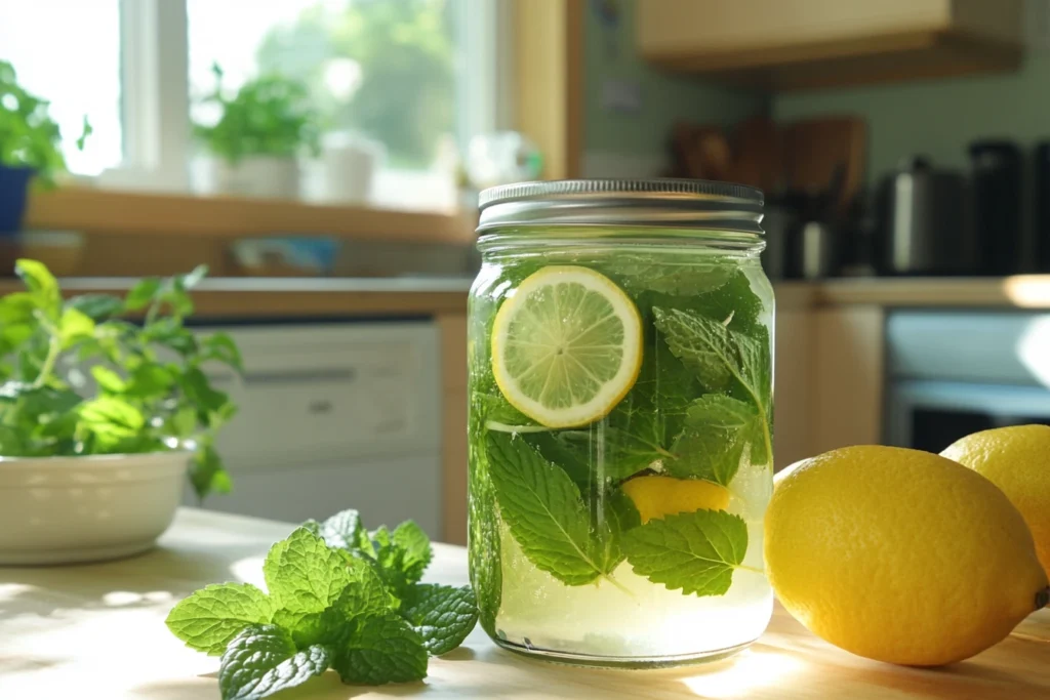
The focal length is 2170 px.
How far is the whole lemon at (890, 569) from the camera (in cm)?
62.6
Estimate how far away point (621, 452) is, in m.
0.64
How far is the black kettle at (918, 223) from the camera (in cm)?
317.9
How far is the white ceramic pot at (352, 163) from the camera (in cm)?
317.9
